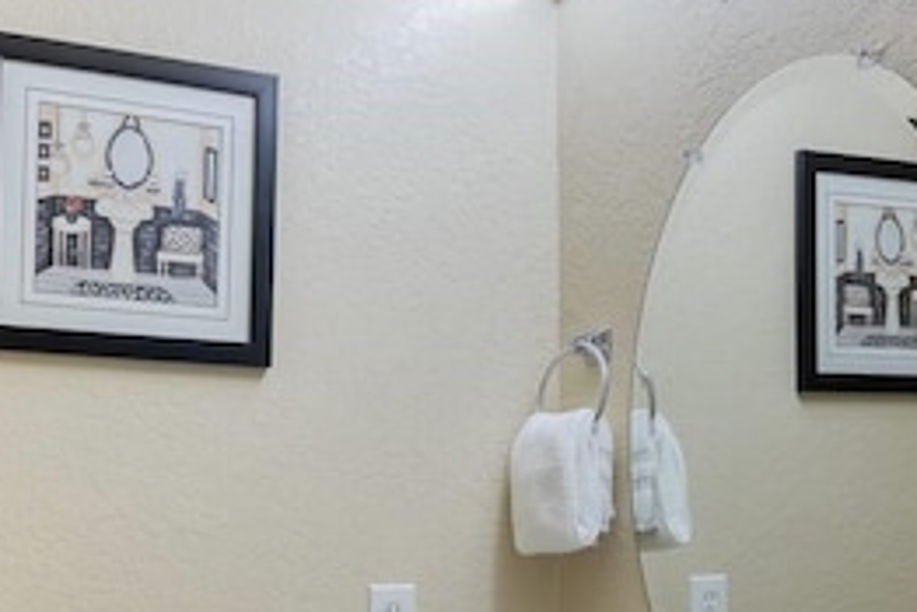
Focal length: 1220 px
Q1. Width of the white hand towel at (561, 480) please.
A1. My estimate is 12 cm.

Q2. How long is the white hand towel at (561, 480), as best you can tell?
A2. That's around 18 cm.

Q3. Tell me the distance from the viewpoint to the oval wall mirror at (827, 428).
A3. I'd estimate 127 cm.

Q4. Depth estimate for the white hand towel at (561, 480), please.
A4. The white hand towel at (561, 480) sits about 152 cm away.

